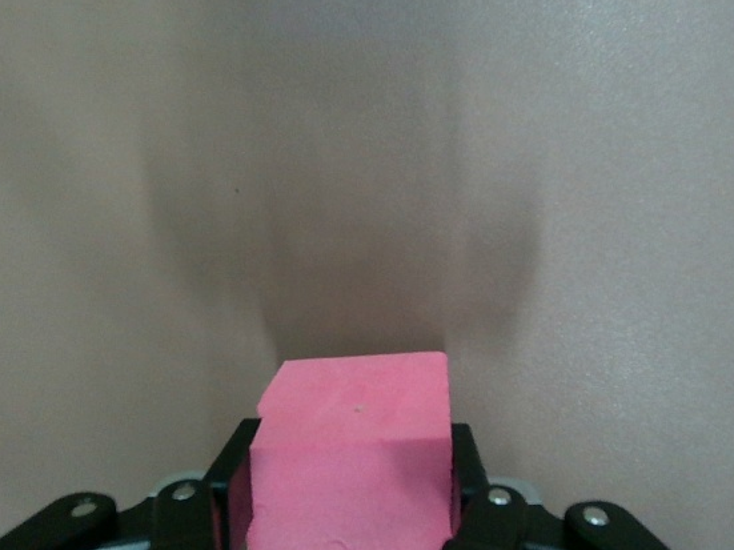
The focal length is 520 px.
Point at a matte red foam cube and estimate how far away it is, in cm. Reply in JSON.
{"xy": [351, 470], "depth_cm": 13.4}
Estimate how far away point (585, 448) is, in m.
0.189
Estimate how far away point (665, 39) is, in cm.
16.3
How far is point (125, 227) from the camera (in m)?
0.211
